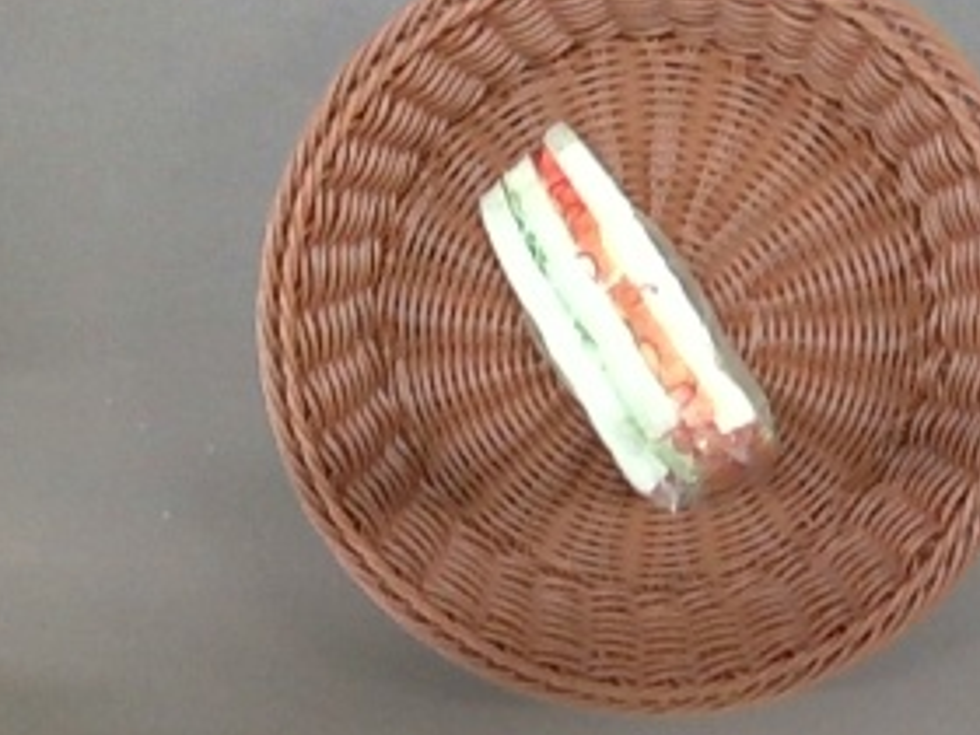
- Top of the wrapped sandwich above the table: 130 millimeters.
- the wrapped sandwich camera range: 463 millimeters.
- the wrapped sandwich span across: 55 millimeters.
